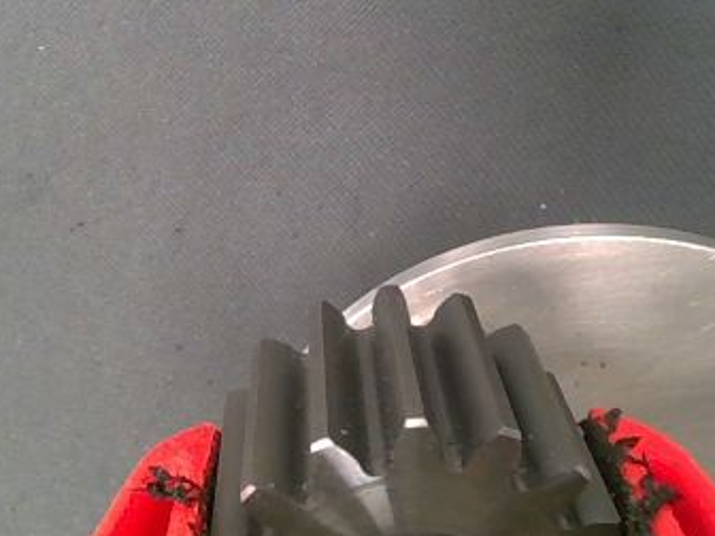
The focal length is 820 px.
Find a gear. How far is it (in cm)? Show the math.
Pixel: (413, 498)
Edge pixels: (217, 482), (618, 531)
Size in the image = √((618 - 217)² + (531 - 482)²) = 404 px
Real size ≈ 4.0 cm
Distance = focal length × real size / size in the image = 820 × 4.0 / 404 = 8.1 cm
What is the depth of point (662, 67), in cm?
13.9
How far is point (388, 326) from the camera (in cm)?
8.9
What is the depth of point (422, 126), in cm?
14.7
